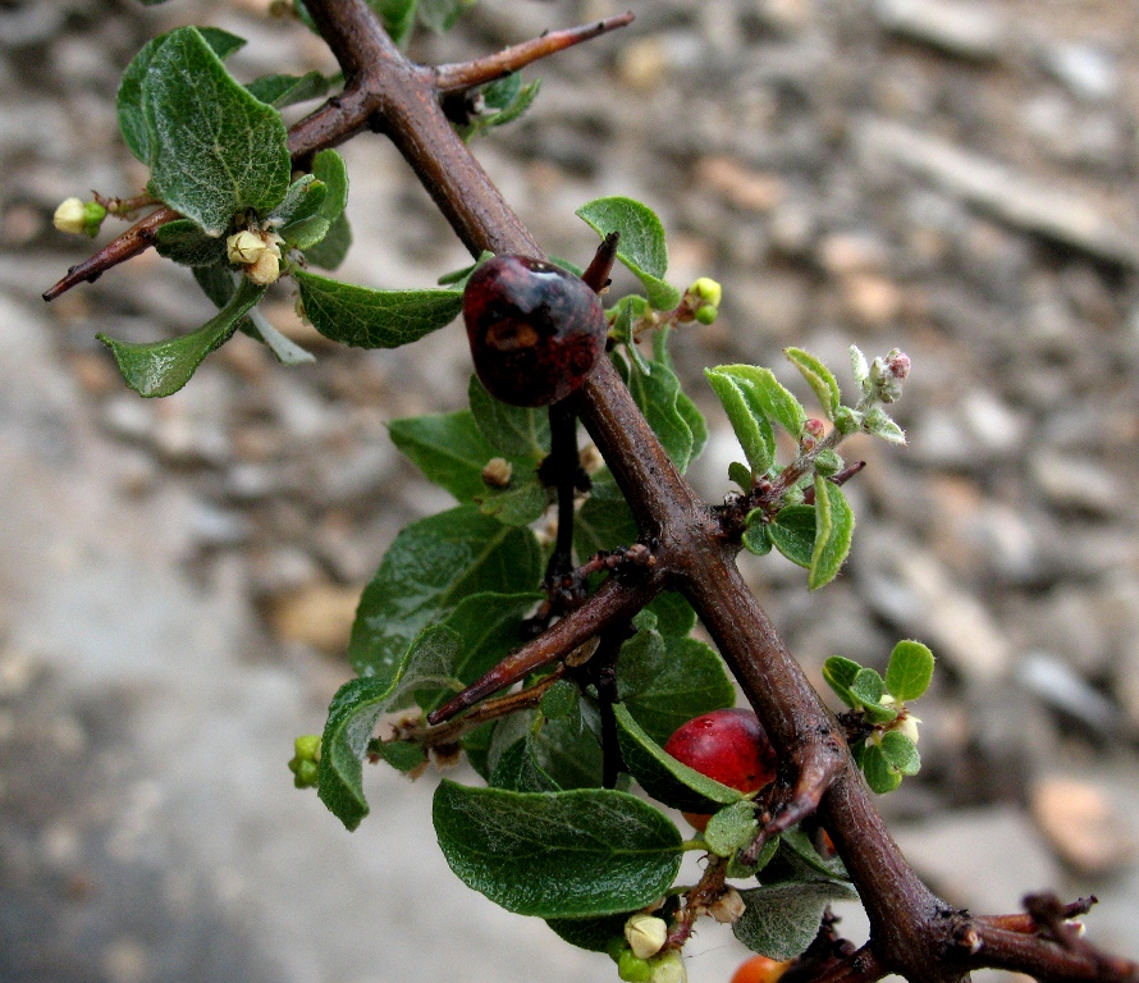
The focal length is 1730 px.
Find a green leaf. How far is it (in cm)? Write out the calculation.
Pixel: (558, 850)
Edge pixels: (435, 832), (678, 865)
Apparent size = sqrt((678 - 435)^2 + (865 - 832)^2) = 245 px
Real size: about 1.4 cm
Depth = focal length * real size / apparent size = 1730 * 1.4 / 245 = 9.9 cm
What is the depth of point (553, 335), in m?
0.092
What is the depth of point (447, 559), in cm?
11.8
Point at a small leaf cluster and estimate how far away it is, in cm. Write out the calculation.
Pixel: (813, 458)
Edge pixels: (808, 584), (815, 359)
Apparent size = sqrt((815 - 808)^2 + (584 - 359)^2) = 225 px
Real size: about 1.3 cm
Depth = focal length * real size / apparent size = 1730 * 1.3 / 225 = 10.0 cm
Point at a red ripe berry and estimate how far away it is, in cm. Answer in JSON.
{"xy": [531, 329], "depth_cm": 9.1}
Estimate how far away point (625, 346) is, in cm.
10.9
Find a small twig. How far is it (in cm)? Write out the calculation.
Pixel: (517, 56)
Edge pixels: (435, 85), (632, 15)
Apparent size = sqrt((632 - 435)^2 + (85 - 15)^2) = 209 px
Real size: about 1.4 cm
Depth = focal length * real size / apparent size = 1730 * 1.4 / 209 = 11.6 cm
